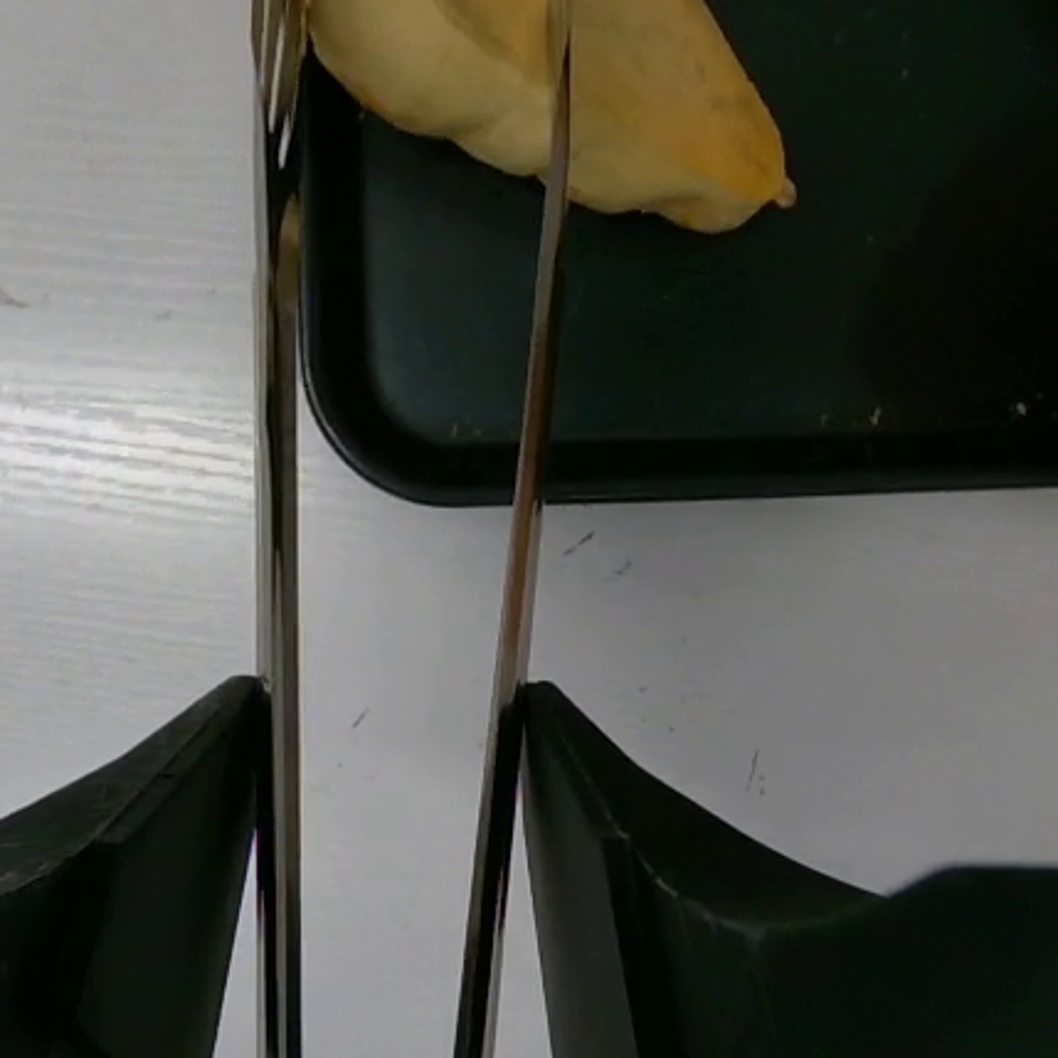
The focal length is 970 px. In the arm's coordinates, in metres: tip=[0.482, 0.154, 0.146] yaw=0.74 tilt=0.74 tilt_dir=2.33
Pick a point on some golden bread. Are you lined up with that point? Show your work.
Golden bread: pixel (627, 92)
Spot straight below the gripper: (414, 589)
Offset right in the picture ≈ 0.048 m
Offset up in the picture ≈ 0.118 m
Picture right, in the arm's axes = (cos(yaw), sin(yaw)) = (cos(0.74), sin(0.74)) = (0.738, 0.674)
Picture up, in the arm's axes = (-sin(yaw), cos(yaw)) = (-0.674, 0.738)
Move = offset right · picture right + offset up · picture up = 0.048 · (0.738, 0.674) + 0.118 · (-0.674, 0.738) = (-0.044, 0.119) m
Goal = tip + move = (0.482, 0.154) + (-0.044, 0.119) = (0.438, 0.273) m
Distance to move = √((-0.044)² + 0.119²) = 0.127 m
Lined up (within 0.02 m)? 0.127 ≥ 0.02, so no
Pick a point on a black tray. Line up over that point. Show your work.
Black tray: pixel (800, 314)
Spot straight below the gripper: (414, 589)
Offset right in the picture ≈ 0.103 m
Offset up in the picture ≈ 0.075 m
Picture right, in the arm's axes = (cos(yaw), sin(yaw)) = (cos(0.74), sin(0.74)) = (0.738, 0.674)
Picture up, in the arm's axes = (-sin(yaw), cos(yaw)) = (-0.674, 0.738)
Move = offset right · picture right + offset up · picture up = 0.103 · (0.738, 0.674) + 0.075 · (-0.674, 0.738) = (0.025, 0.125) m
Goal = tip + move = (0.482, 0.154) + (0.025, 0.125) = (0.507, 0.279) m
Distance to move = √(0.025² + 0.125²) = 0.127 m
Lined up already (within 0.02 m)? 0.127 ≥ 0.02, so no
